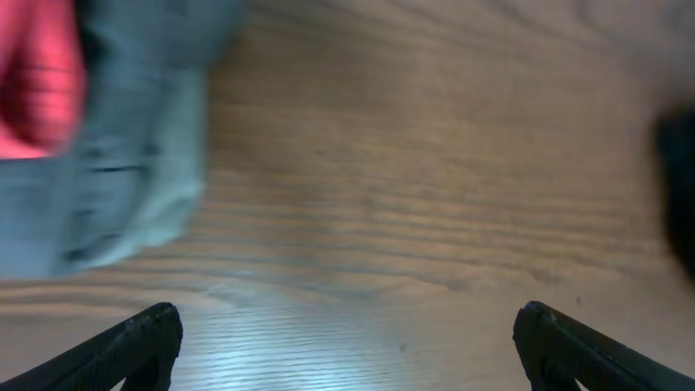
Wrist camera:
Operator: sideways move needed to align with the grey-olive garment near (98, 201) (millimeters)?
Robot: For the grey-olive garment near (98, 201): 135 mm left.
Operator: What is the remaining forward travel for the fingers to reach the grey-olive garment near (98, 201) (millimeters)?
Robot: About 96 mm.
